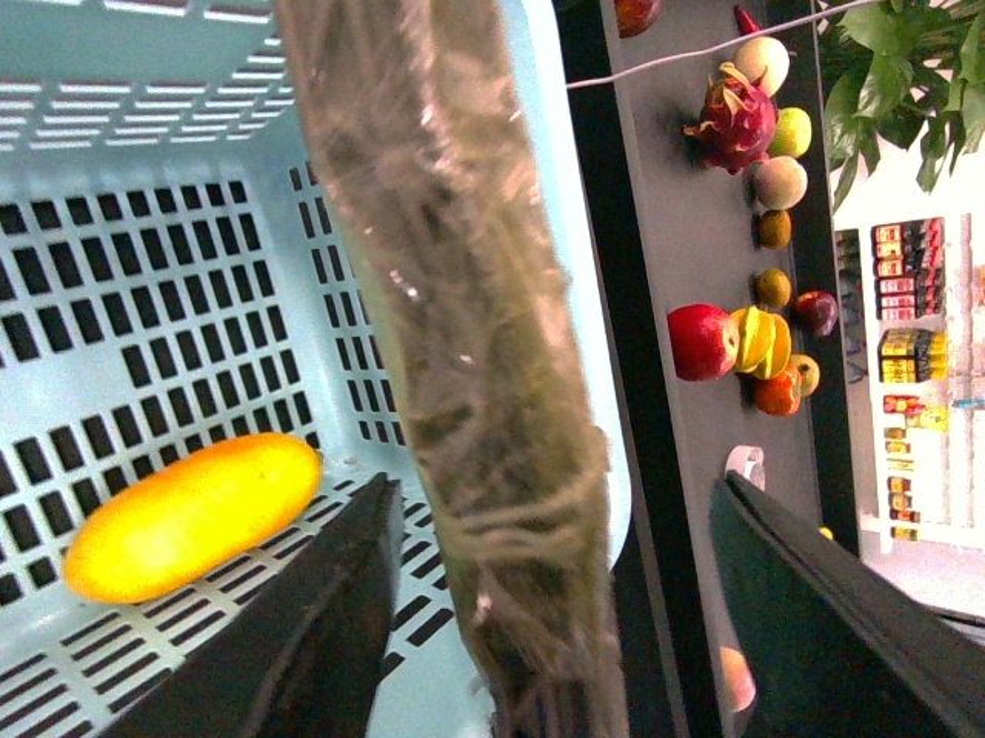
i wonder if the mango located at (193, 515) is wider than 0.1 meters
No.
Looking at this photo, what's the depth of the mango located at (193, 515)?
Approx. 29 centimeters.
